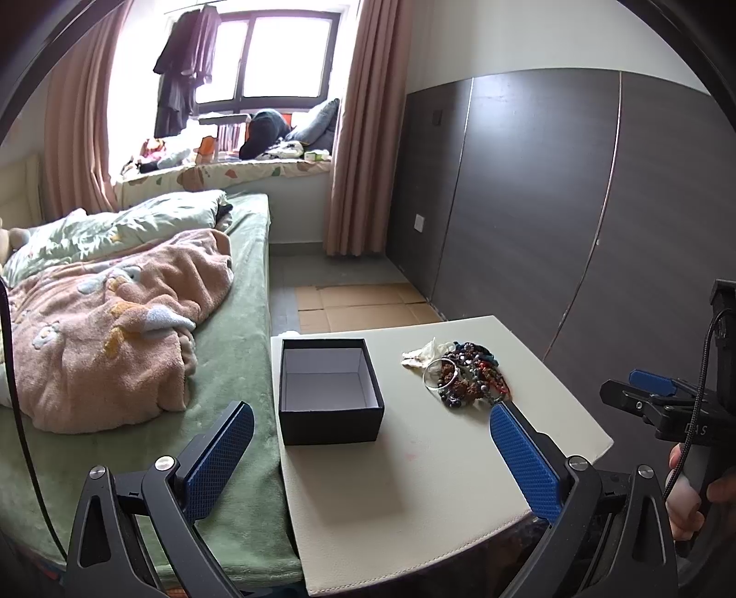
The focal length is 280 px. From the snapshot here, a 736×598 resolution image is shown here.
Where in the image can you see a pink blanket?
[106,322]

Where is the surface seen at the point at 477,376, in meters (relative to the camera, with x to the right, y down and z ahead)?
(0.148, 0.078, 0.365)

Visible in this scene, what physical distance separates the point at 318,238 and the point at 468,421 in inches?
67.38

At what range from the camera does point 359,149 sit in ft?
4.721

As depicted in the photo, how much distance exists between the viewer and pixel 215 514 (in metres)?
0.187

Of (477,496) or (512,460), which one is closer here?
(512,460)

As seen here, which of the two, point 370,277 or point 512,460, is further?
point 370,277

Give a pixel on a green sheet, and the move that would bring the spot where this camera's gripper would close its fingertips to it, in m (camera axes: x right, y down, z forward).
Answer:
[239, 322], offset (-0.222, -0.031, 0.316)

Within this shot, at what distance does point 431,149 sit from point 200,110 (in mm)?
2073

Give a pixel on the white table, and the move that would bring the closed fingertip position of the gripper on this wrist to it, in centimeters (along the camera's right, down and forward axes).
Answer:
(414,482), offset (4.5, 13.1, 12.3)

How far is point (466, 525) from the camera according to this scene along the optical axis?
21.0 centimetres

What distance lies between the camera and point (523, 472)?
0.248ft

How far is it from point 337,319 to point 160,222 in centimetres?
84.7

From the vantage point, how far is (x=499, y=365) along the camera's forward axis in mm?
424

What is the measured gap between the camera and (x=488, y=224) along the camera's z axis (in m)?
0.986

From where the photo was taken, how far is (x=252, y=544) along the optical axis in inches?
6.81

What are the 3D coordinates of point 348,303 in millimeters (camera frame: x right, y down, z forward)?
(-108, -83, 1400)

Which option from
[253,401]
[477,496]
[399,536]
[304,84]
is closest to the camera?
[399,536]

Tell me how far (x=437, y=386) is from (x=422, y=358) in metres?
0.053

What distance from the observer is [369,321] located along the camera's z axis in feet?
4.223
